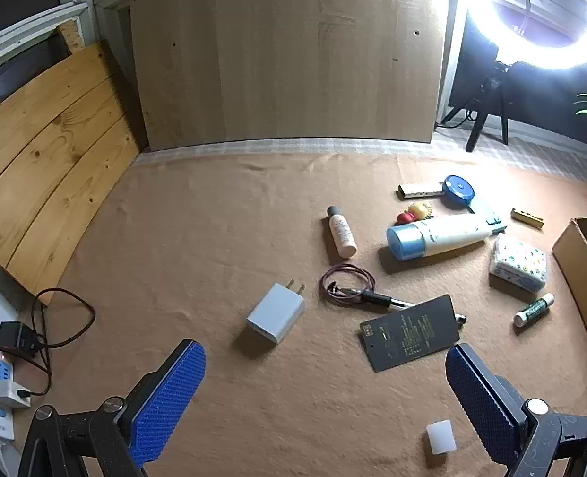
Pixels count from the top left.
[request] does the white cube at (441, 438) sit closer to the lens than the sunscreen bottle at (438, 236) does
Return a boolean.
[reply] True
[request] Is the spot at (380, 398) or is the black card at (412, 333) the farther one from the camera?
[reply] The black card at (412, 333)
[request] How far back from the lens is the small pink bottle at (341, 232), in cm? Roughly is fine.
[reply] 32 cm
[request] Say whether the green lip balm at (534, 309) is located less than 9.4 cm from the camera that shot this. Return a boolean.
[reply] False
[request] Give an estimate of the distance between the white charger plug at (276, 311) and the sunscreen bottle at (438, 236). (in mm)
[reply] 196 mm
